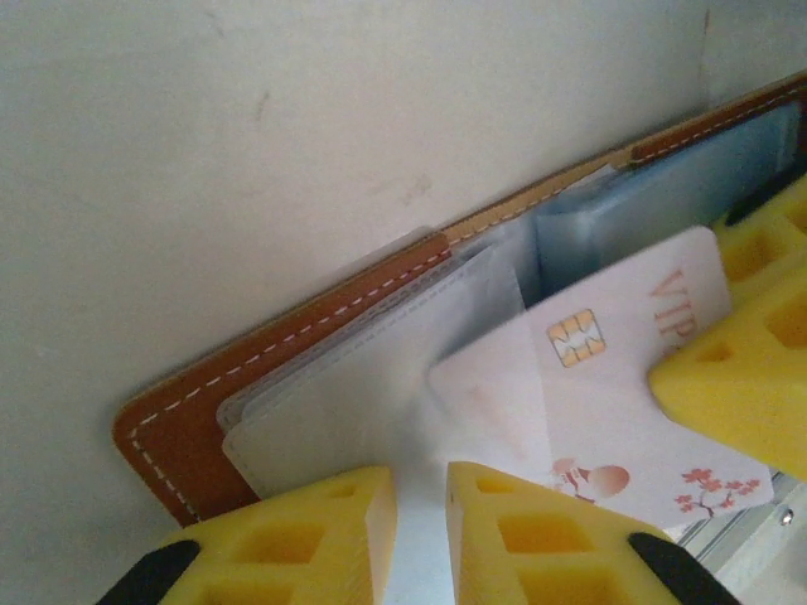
| fingertip distance (the card near (623, 459)) (centimetres) | 5.0 |
| side shift to align with the wallet (centimetres; use signs: + is right) | -3.5 |
